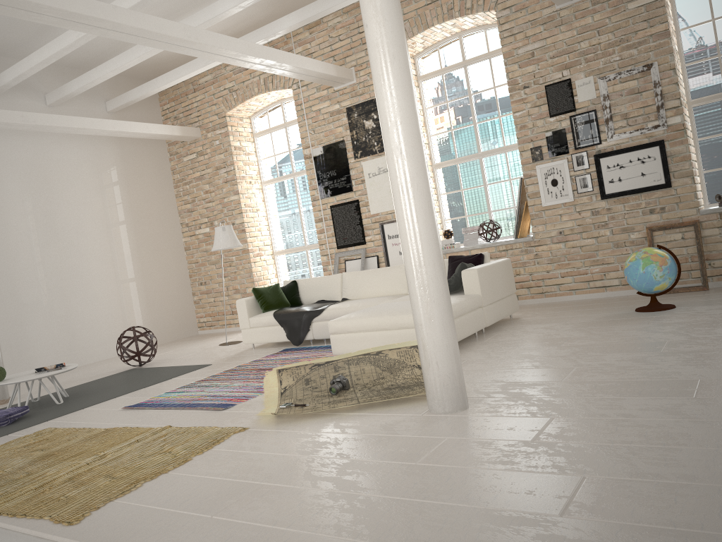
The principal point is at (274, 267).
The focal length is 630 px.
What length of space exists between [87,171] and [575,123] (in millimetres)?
7211

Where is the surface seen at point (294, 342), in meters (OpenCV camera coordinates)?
(0.25, 0.92, 7.70)

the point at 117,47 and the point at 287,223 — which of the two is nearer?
the point at 117,47

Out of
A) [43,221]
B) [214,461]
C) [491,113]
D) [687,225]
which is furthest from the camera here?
[43,221]

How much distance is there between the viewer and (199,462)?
3.61 meters

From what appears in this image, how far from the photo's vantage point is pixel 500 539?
2.13m

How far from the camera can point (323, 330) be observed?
24.4ft

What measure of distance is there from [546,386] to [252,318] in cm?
459

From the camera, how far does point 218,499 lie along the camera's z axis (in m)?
2.97

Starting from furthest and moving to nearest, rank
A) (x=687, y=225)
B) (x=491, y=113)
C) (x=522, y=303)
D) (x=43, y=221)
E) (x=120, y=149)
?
(x=120, y=149), (x=43, y=221), (x=491, y=113), (x=522, y=303), (x=687, y=225)

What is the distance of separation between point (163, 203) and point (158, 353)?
3.09m

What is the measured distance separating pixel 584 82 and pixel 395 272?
3100 mm

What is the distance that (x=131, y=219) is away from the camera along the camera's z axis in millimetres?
10864

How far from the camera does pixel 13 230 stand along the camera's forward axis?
914 centimetres

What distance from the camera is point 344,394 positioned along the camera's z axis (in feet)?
15.4

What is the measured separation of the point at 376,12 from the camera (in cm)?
372

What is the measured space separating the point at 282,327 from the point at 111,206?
4334 mm

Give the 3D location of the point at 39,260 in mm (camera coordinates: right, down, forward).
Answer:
(-3521, -115, 9409)

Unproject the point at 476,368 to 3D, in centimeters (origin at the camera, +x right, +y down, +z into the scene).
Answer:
(155, 77, 481)

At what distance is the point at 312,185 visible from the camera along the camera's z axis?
9.85 meters

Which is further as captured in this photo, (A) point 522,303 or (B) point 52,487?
(A) point 522,303

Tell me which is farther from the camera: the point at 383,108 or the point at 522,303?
the point at 522,303

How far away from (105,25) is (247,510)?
4734mm
